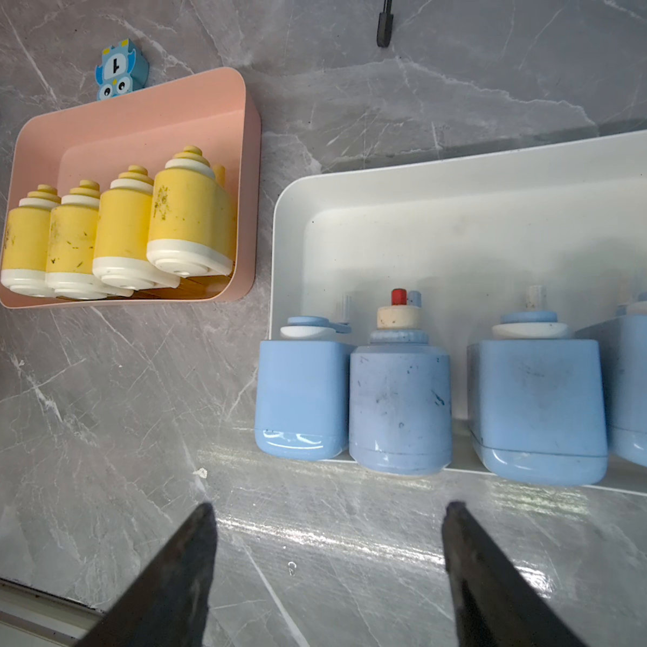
To land the fingertips on the white tray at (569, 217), translate the gripper 16 cm to the right, 3 cm up and 19 cm forward.
